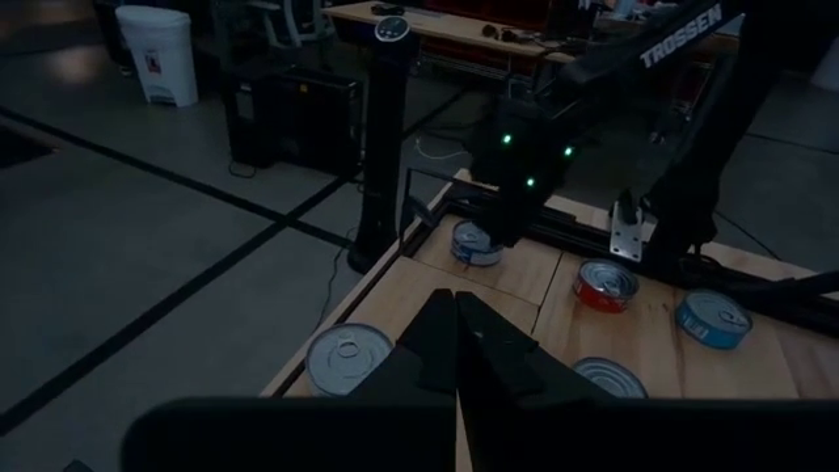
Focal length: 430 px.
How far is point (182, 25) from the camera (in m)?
2.99
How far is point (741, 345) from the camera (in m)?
0.58
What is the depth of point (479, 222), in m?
0.55
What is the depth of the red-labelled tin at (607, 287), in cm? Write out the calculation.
Actual span ≈ 7.6 cm
Edge pixels: (579, 273), (629, 298)
Apparent span = √((629 − 579)² + (298 − 273)²) = 56 px
Depth = focal length × actual span ÷ apparent span = 430 × 7.6 ÷ 56 = 58.4 cm
